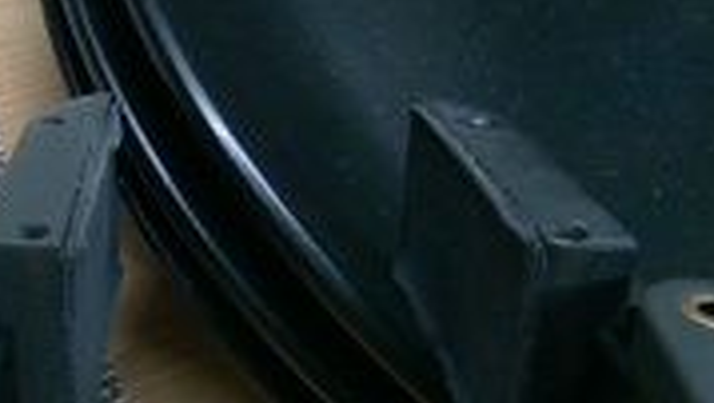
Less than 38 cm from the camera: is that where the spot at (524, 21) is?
yes
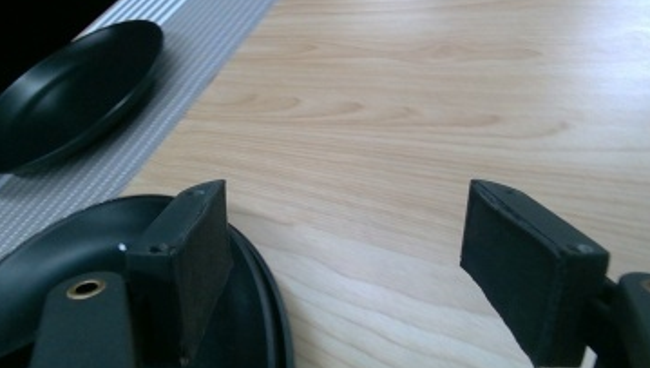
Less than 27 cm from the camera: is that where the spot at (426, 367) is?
yes
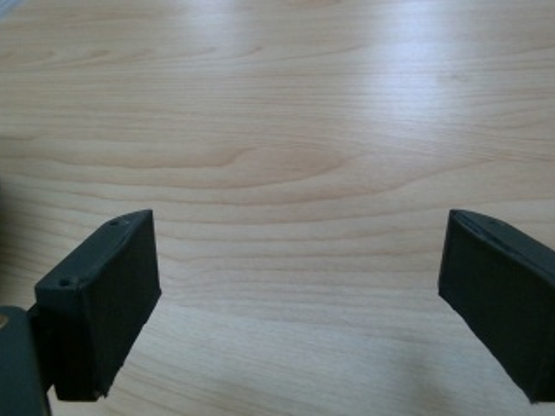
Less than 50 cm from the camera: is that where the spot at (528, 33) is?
yes
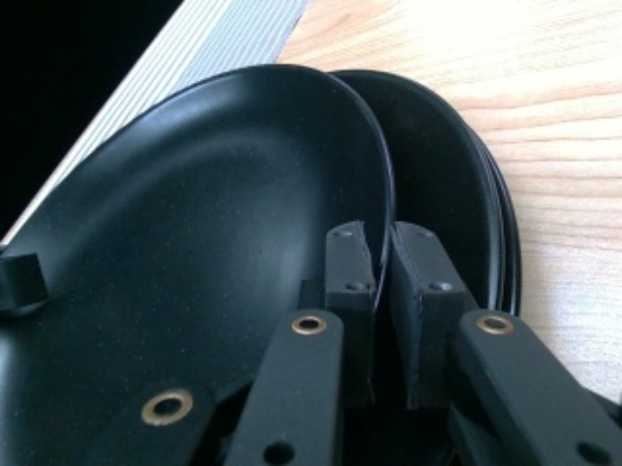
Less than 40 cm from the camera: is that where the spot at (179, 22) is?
no
